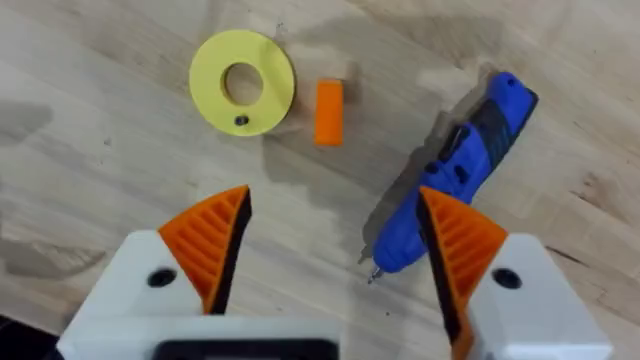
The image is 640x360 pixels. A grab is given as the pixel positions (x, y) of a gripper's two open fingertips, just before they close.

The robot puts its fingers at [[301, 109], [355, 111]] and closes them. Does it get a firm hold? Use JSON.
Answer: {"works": true}

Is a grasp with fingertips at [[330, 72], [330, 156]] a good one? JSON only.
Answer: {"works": true}

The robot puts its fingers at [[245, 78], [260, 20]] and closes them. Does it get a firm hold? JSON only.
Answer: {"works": true}

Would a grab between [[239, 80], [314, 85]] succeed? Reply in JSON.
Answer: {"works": false, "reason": "blocked"}

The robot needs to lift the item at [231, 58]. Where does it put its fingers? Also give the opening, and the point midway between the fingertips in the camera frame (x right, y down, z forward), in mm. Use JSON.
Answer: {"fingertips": [[244, 86], [272, 139]], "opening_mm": 53, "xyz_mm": [-59, -55, 330]}

